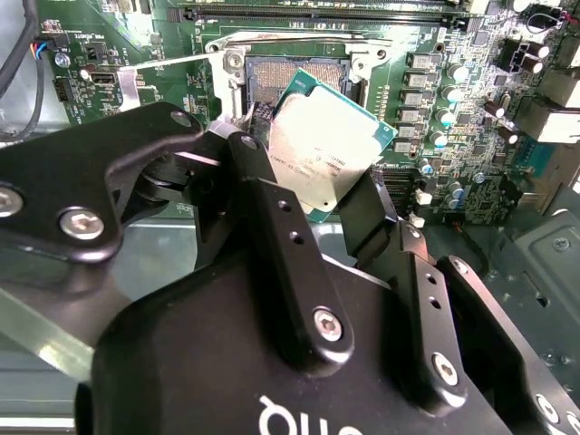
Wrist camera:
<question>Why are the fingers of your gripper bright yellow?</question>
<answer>They aren't yellow; the gripper's fingers are black.</answer>
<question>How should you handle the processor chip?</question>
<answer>Hold it gently by its edges and avoid touching the contacts on its underside.</answer>
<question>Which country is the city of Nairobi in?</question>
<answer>Nairobi is in Kenya.</answer>
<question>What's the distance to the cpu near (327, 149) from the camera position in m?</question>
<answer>About 0.146 m</answer>
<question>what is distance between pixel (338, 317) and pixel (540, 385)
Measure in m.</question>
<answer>About 0.061 m</answer>
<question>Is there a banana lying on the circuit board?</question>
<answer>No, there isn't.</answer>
